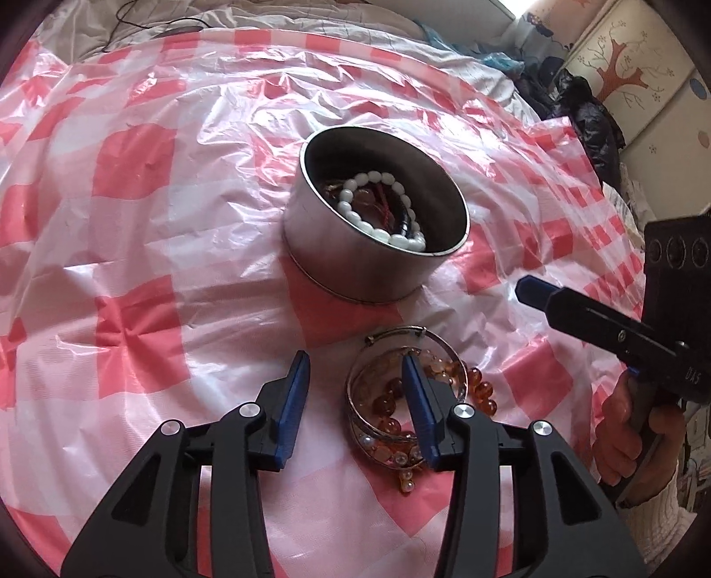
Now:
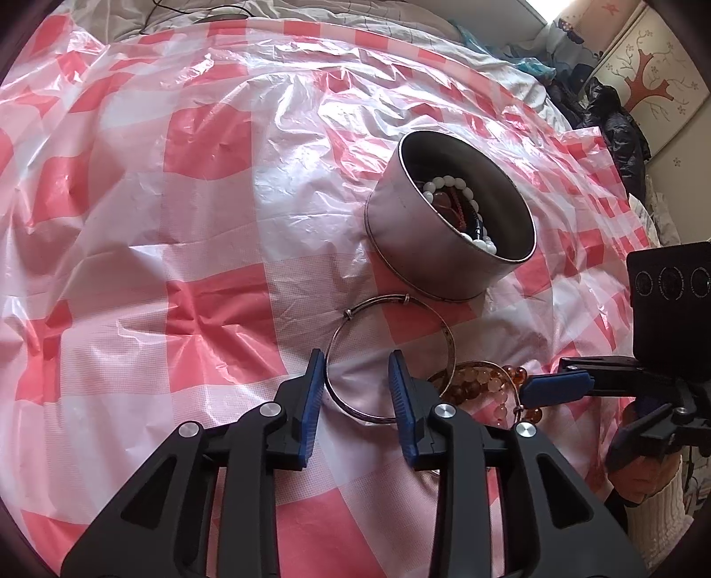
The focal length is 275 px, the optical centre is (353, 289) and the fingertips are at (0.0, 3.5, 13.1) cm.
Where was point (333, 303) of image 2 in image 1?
[240, 310]
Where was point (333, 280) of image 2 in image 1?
[240, 288]
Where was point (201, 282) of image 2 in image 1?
[125, 296]
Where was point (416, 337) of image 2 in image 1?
[333, 341]
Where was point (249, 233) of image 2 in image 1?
[161, 248]
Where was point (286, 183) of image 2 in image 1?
[198, 198]
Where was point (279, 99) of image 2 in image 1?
[205, 113]
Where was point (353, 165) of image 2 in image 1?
[274, 171]
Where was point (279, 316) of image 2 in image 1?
[185, 324]
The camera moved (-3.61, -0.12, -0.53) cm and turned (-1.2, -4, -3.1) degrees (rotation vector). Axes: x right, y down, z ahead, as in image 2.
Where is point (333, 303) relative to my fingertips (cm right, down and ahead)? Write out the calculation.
Same point in image 1: (240, 310)
Lens distortion: too large to triangulate
Estimated depth ≈ 12.8 cm
Right of the camera = (x − centre x) × depth ÷ focal length = (333 − 353) × 12.8 ÷ 275 = -0.9 cm
Down from the camera = (y − centre y) × depth ÷ focal length = (303 − 289) × 12.8 ÷ 275 = 0.7 cm
From the fingertips = (right, down, depth) − fingertips = (-0.9, 0.7, 12.8) − (0.0, 3.5, 13.1) = (-0.9, -2.8, -0.3) cm
Between the fingers? no
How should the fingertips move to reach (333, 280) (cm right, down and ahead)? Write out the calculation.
Same point in image 1: (240, 288)
Lens distortion: too large to triangulate
Estimated depth ≈ 13.2 cm
Right of the camera = (x − centre x) × depth ÷ focal length = (333 − 353) × 13.2 ÷ 275 = -1.0 cm
Down from the camera = (y − centre y) × depth ÷ focal length = (280 − 289) × 13.2 ÷ 275 = -0.4 cm
From the fingertips = (right, down, depth) − fingertips = (-1.0, -0.4, 13.2) − (0.0, 3.5, 13.1) = (-1.0, -3.9, 0.1) cm
Between the fingers? no
